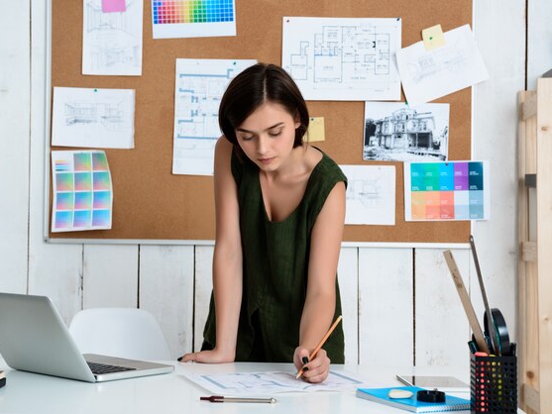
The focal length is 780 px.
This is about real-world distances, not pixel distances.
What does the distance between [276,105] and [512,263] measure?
4.47ft

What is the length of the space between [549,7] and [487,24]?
0.23 m

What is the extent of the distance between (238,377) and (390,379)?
306mm

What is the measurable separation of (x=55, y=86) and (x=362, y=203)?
3.88ft

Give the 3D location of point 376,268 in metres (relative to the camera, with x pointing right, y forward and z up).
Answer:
(0.36, 2.77, -0.22)

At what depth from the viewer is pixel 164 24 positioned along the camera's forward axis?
2786mm

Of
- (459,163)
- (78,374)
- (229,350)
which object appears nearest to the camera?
(78,374)

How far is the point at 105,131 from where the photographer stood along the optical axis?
279 cm

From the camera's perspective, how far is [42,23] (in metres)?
2.81

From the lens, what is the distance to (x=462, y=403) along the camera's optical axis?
1282 mm

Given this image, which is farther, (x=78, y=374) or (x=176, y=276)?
(x=176, y=276)

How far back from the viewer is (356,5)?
2.77 m

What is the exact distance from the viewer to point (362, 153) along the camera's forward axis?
2.77 metres

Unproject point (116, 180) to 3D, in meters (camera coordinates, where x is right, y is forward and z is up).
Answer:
(-0.57, 2.78, 0.09)

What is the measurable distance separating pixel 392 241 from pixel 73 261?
1.15 m

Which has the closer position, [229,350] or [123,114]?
[229,350]

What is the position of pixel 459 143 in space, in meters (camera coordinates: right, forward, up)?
(0.65, 2.76, 0.23)

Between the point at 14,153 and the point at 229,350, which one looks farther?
the point at 14,153

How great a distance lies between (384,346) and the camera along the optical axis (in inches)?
110

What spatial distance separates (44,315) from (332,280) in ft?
2.26

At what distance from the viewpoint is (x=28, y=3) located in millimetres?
2806

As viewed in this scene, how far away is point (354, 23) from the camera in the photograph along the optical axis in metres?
2.78

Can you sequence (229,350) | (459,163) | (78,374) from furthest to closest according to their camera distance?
(459,163) → (229,350) → (78,374)
